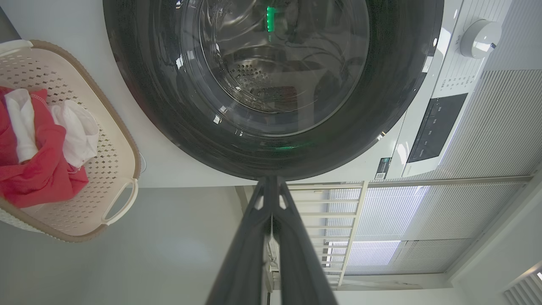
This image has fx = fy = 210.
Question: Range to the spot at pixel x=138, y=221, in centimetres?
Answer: Roughly 66.7 centimetres from the viewpoint.

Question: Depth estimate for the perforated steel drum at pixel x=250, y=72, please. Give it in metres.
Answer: The perforated steel drum at pixel x=250, y=72 sits about 0.406 metres away.

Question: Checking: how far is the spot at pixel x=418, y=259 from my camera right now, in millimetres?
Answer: Looks like 2371 millimetres.

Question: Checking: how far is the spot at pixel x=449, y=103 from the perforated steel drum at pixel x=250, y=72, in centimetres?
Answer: 38.9 centimetres or so.

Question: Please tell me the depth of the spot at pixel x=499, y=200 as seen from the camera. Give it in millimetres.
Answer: The spot at pixel x=499, y=200 sits about 1756 millimetres away.

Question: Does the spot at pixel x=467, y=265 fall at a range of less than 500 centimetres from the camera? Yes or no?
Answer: yes

